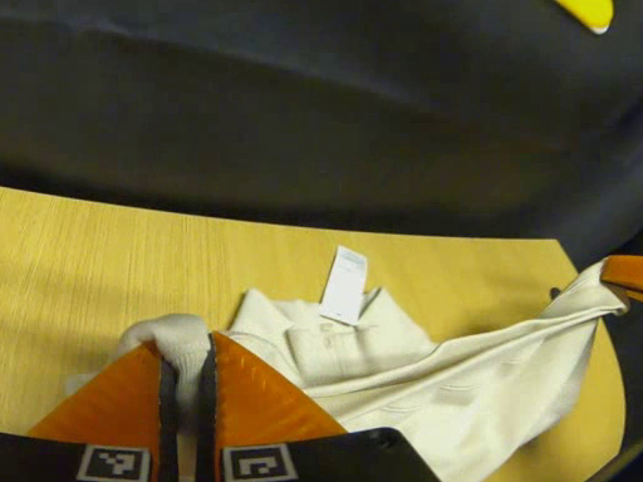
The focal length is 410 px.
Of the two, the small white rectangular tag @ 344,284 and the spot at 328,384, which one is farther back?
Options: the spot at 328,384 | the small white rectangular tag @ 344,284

the small white rectangular tag @ 344,284

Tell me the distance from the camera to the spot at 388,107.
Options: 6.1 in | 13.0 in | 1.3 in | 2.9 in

13.0 in

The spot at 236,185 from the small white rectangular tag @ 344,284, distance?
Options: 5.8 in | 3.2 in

5.8 in

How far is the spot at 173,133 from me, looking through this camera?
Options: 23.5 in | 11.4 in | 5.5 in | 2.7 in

11.4 in

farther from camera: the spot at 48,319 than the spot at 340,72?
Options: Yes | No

No

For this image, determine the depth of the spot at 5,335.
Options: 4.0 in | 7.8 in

7.8 in

